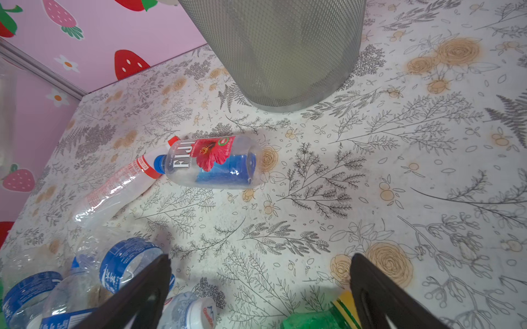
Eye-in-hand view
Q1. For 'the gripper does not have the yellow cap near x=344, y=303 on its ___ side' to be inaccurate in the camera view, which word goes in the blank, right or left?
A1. right

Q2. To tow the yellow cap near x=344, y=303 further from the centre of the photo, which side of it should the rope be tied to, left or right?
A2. right

